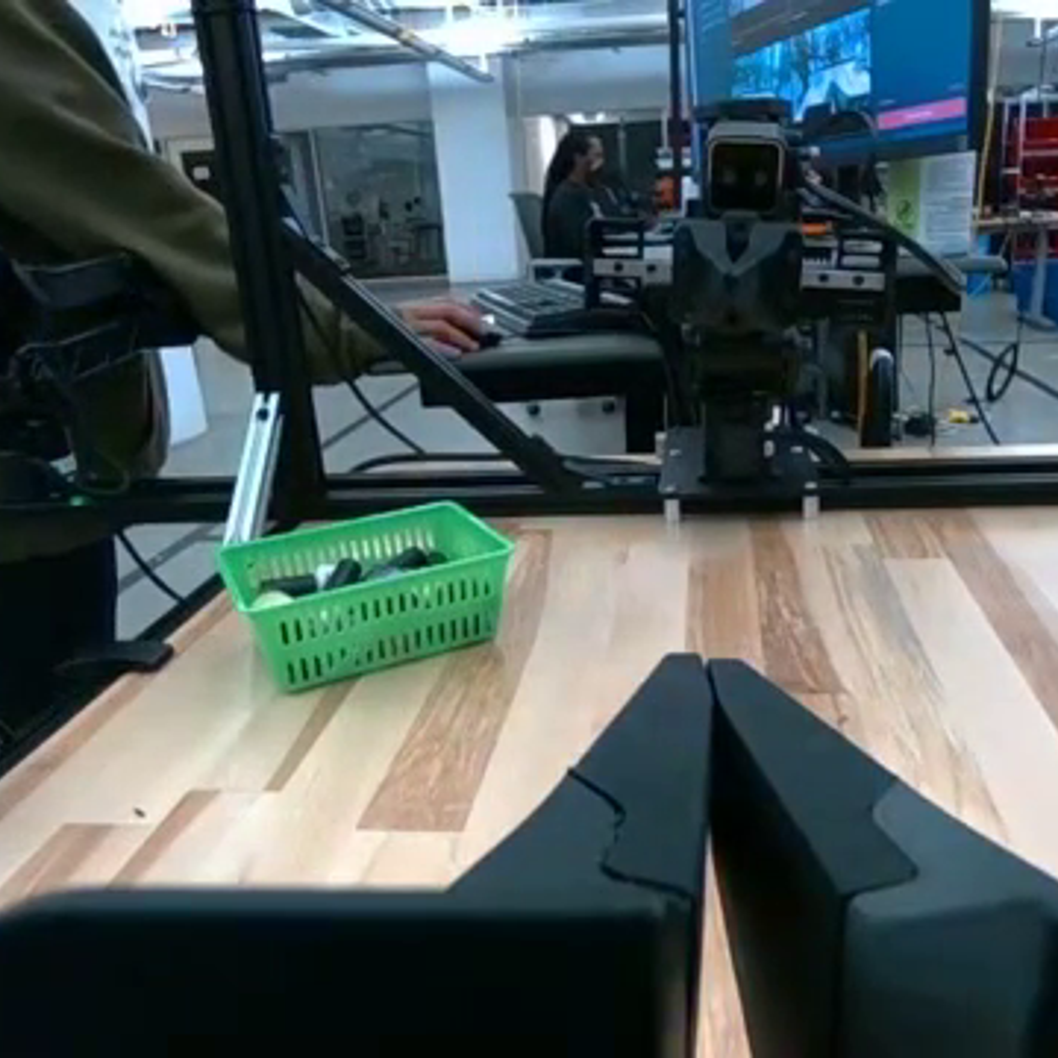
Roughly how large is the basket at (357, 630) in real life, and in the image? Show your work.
Real size ~ 14.1 cm
Edge pixels: (252, 620), (508, 565)
Apparent size = sqrt((508 - 252)**2 + (620 - 565)**2) = 262 px
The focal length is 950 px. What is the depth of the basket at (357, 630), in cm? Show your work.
Depth = focal length * real size / apparent size = 950 * 14.1 / 262 = 51.1 cm
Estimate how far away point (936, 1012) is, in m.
0.046
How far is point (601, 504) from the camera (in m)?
0.772
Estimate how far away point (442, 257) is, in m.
4.936
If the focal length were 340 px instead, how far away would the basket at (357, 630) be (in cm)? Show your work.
Depth = focal length * real size / apparent size = 340 * 14.1 / 262 = 18.3 cm
